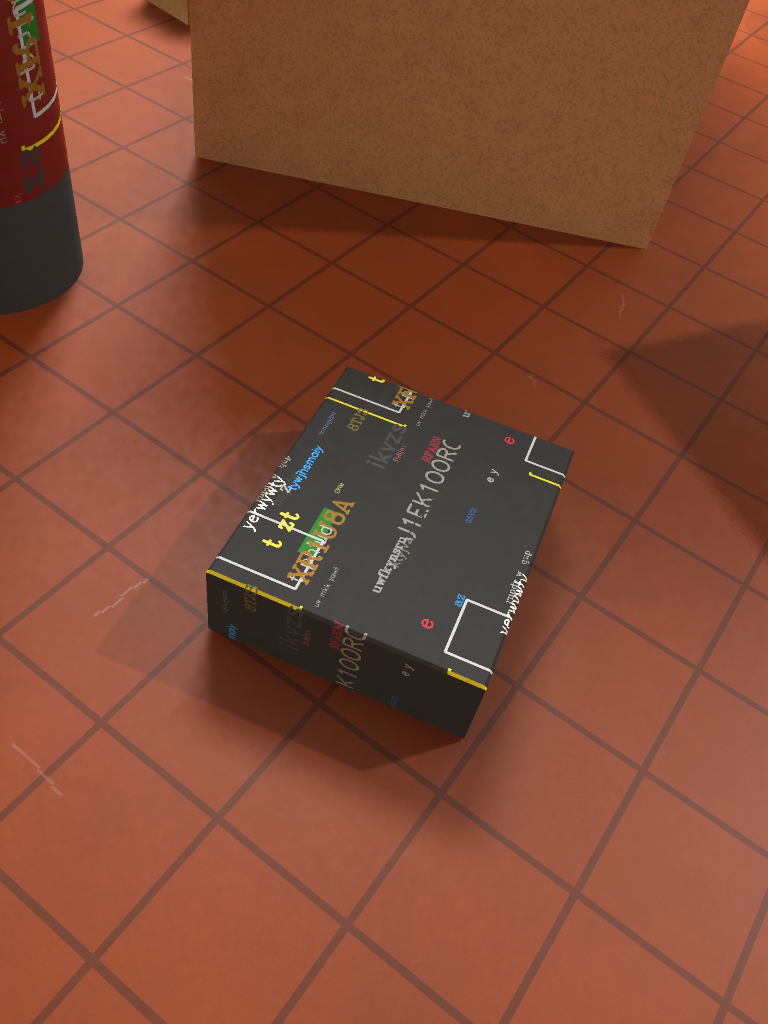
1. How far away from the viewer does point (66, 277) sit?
Approximately 31.5 centimetres.
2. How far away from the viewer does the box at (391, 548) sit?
Approximately 22.8 centimetres.
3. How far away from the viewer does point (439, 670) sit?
Approximately 20.8 centimetres.
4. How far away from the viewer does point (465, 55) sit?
Approximately 33.6 centimetres.
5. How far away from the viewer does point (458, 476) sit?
Approximately 24.7 centimetres.
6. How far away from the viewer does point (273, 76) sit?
Approximately 35.3 centimetres.
